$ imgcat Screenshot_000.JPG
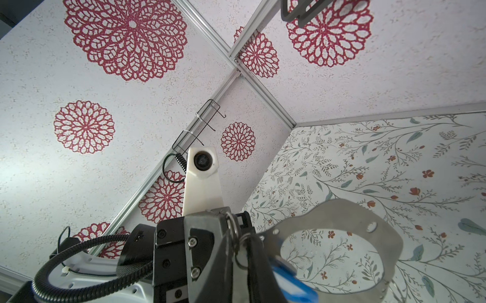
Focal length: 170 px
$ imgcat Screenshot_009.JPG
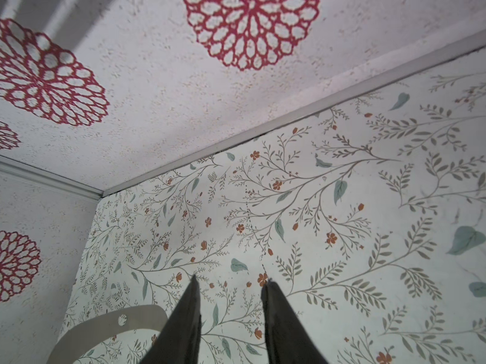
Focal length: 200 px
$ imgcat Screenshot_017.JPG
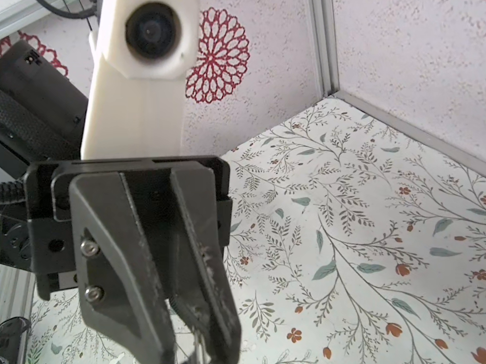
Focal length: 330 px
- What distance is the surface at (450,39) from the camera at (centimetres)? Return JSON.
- {"value_cm": 50}
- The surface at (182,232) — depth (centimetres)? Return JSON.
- {"value_cm": 13}
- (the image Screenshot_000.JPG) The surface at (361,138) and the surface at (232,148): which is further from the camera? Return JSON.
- {"value": "surface at (232,148)"}
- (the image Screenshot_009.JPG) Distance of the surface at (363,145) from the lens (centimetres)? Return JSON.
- {"value_cm": 28}
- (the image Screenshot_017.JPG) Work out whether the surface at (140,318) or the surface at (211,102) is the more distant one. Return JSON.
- {"value": "surface at (211,102)"}
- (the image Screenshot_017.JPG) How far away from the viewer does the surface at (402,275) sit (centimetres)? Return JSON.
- {"value_cm": 41}
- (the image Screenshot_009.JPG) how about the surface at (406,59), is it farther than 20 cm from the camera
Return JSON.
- {"value": true}
